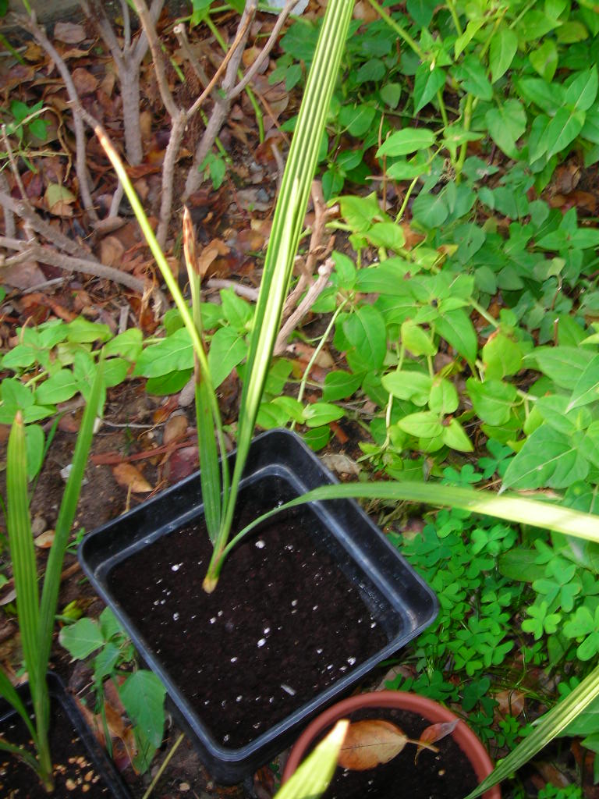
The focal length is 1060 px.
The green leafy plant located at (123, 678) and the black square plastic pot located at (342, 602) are 15.5 cm apart.
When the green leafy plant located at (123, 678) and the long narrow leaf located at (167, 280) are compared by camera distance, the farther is the green leafy plant.
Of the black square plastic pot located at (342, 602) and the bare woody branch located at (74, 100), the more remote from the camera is the bare woody branch.
